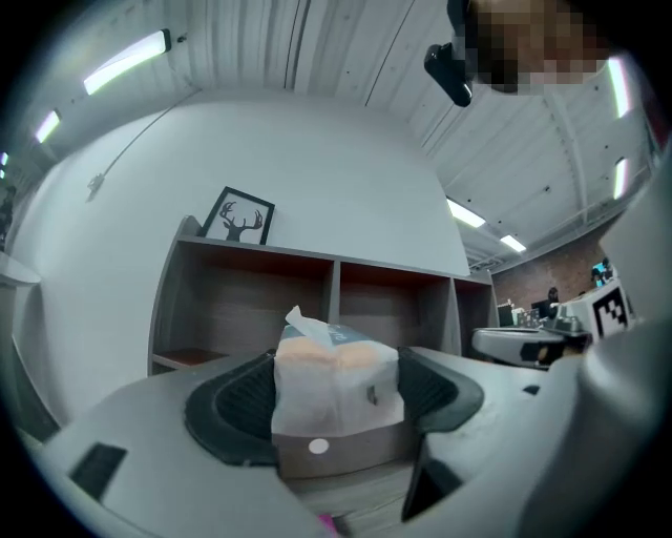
Which is closer to where the photo was taken from, pixel (252, 149) or pixel (313, 369)? Answer in JSON.
=> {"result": "pixel (313, 369)"}
How far back from the lens is pixel (397, 390)? Use mm. No need to be exact. Answer in JSON.
=> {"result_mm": 80}
I'm trying to figure out if pixel (443, 223) or pixel (275, 142) is closer to the camera. Which? Answer in JSON.
=> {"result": "pixel (275, 142)"}
Guess how far pixel (399, 230) is from the lens. Use mm. No need to be exact. Answer in JSON.
=> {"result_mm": 558}
At what distance from the camera does pixel (380, 203) appear? Use mm. No need to be exact. Answer in JSON.
=> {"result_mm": 581}
Estimate, in the real 3D scene, the distance from pixel (443, 223) to pixel (252, 149). Use mm. No need to be exact. Answer in JSON.
=> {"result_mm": 921}
